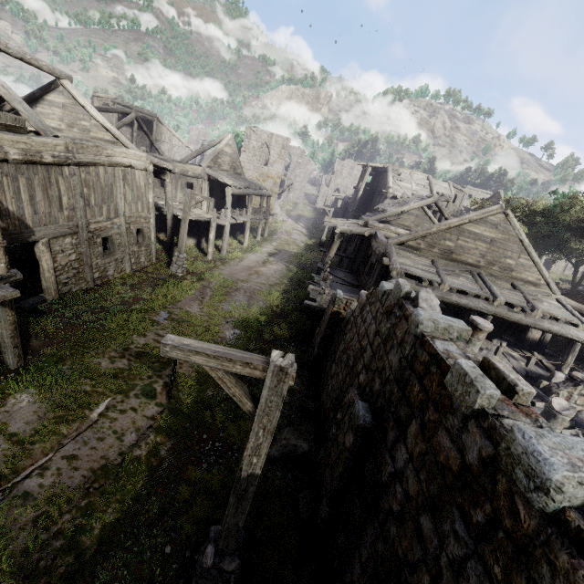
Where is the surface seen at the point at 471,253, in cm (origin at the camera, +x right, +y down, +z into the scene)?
(872, -189, 1420)

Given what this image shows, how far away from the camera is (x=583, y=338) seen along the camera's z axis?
493 inches

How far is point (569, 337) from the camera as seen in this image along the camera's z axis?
41.3 feet

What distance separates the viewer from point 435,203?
22031mm

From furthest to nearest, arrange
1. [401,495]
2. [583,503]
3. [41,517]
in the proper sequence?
[41,517] > [401,495] > [583,503]

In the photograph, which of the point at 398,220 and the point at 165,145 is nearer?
the point at 398,220

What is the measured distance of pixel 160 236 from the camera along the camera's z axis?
23266mm

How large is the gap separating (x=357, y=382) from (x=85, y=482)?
5.93 metres

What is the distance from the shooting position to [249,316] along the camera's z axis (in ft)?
46.7

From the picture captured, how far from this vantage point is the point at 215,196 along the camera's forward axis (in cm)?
2436

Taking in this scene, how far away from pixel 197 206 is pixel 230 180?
3.45 meters

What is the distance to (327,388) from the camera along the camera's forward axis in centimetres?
919

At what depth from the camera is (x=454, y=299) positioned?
12500 millimetres

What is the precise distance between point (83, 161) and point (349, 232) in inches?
540

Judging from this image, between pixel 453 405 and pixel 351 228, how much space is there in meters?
16.5

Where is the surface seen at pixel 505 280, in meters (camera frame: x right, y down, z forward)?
(10.43, -0.56, 14.30)

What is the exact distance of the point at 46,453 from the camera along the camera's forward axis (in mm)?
6180

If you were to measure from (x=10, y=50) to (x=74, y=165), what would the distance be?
6241 mm

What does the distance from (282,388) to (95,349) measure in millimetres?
8603

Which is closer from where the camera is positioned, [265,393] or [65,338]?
[265,393]

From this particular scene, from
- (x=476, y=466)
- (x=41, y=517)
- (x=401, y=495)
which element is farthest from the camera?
(x=41, y=517)

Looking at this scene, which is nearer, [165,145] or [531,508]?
[531,508]

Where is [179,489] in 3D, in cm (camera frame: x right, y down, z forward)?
(-244, 428, 632)
